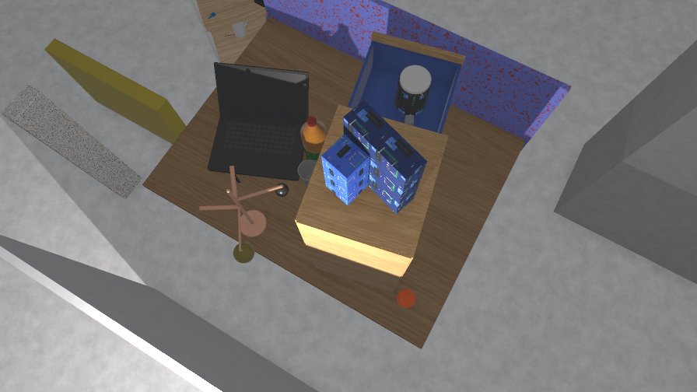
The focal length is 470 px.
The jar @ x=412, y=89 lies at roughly 1.22 metres from the camera.
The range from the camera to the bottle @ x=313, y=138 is 1.53 metres.
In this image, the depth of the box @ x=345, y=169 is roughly 0.94 metres.
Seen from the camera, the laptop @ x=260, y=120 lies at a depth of 1.83 metres.
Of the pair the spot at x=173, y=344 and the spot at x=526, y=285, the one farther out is the spot at x=526, y=285.
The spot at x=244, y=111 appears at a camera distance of 1.81 metres.
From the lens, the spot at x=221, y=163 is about 1.77 metres away.
